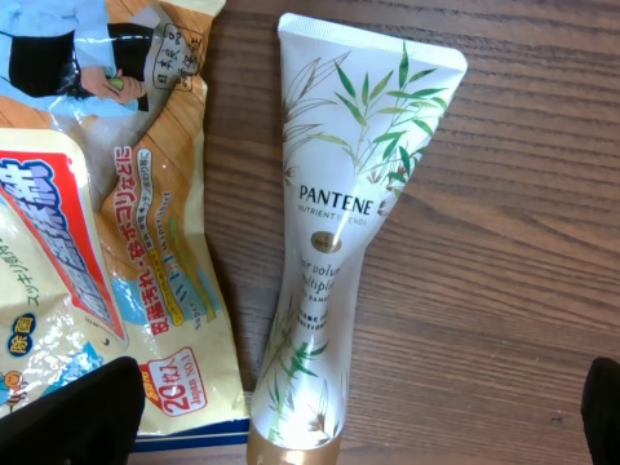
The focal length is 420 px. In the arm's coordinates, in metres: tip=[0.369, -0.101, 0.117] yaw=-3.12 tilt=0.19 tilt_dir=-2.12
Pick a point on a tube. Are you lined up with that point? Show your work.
Tube: pixel (370, 83)
Where the gripper would land: (334, 265)
Error right in the picture ≈ 0.015 m
Error up in the picture ≈ 0.069 m
Picture right, in the arm's axes = (cos(yaw), sin(yaw)) = (cos(-3.12), sin(-3.12)) = (-1.000, -0.022)
Picture up, in the arm's axes = (-sin(yaw), cos(yaw)) = (0.022, -1.000)
Move = error right × picture right + error up × picture up = 0.015 × (-1.000, -0.022) + 0.069 × (0.022, -1.000) = (-0.013, -0.069) m
Goal = tip + move = (0.369, -0.101) + (-0.013, -0.069) = (0.356, -0.170) m
Length of the move = √((-0.013)² + (-0.069)²) = 0.070 m
Lined up (within 0.02 m)? 0.070 ≥ 0.02, so no
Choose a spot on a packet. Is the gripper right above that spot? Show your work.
Packet: pixel (74, 89)
Where the gripper would land: (334, 265)
Error right in the picture ≈ -0.086 m
Error up in the picture ≈ 0.065 m
Picture right, in the arm's axes = (cos(yaw), sin(yaw)) = (cos(-3.12), sin(-3.12)) = (-1.000, -0.022)
Picture up, in the arm's axes = (-sin(yaw), cos(yaw)) = (0.022, -1.000)
Move = error right × picture right + error up × picture up = -0.086 × (-1.000, -0.022) + 0.065 × (0.022, -1.000) = (0.087, -0.063) m
Goal = tip + move = (0.369, -0.101) + (0.087, -0.063) = (0.456, -0.164) m
Length of the move = √(0.087² + (-0.063)²) = 0.107 m
Lined up (within 0.02 m)? 0.107 ≥ 0.02, so no
